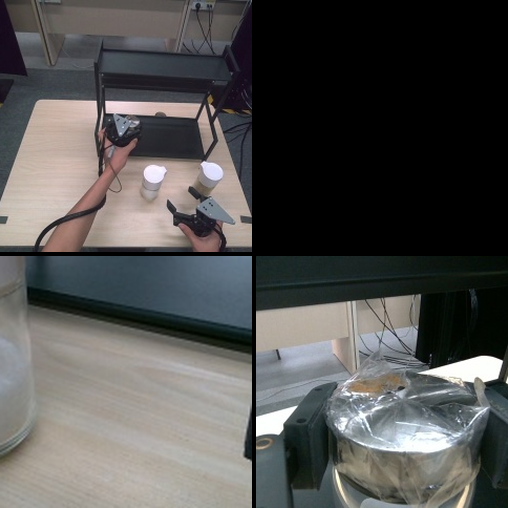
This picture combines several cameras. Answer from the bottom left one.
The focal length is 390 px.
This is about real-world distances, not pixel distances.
the spot at (26,314)–the spot at (112,431) distance = 7.3 cm
true distance the spot at (94,302) to the spot at (161,463) = 14.5 cm
the spot at (69,440) distance from viewpoint = 18.7 cm
distance the spot at (18,357) to the spot at (47,273) = 21.2 cm
